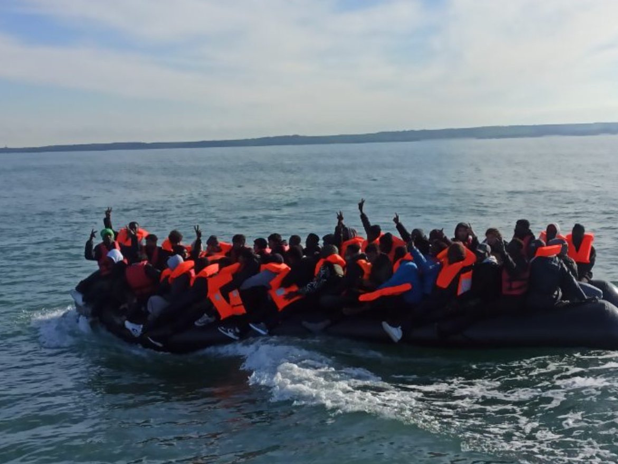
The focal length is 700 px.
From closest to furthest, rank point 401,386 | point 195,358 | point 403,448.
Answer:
point 403,448, point 401,386, point 195,358

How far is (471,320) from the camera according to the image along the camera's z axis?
9104mm

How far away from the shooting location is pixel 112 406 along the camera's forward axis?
851cm

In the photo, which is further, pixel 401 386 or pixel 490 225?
pixel 490 225

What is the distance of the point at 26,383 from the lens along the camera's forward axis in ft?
30.6

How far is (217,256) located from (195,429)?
11.6ft

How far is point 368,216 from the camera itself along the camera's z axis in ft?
89.1

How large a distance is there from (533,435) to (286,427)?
253 cm

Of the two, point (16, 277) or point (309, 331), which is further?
point (16, 277)

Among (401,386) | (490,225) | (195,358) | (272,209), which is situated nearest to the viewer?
(401,386)

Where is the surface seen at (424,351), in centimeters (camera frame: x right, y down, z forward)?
(155, 160, 937)

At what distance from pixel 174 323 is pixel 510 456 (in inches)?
206

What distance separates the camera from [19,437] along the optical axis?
25.3ft

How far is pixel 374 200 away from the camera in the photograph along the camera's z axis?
3307 centimetres

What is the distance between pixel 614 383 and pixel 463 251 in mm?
2325

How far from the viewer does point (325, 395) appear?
8031mm

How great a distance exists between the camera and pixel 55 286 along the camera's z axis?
15540 mm

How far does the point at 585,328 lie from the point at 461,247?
1.88 meters

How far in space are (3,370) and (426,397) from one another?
6.00 m

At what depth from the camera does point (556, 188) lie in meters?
35.5

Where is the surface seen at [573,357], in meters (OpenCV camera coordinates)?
(3.36, 1.59, 8.84)

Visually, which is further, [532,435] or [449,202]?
[449,202]

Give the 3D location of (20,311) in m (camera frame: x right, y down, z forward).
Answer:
(-5.51, 1.51, 13.28)
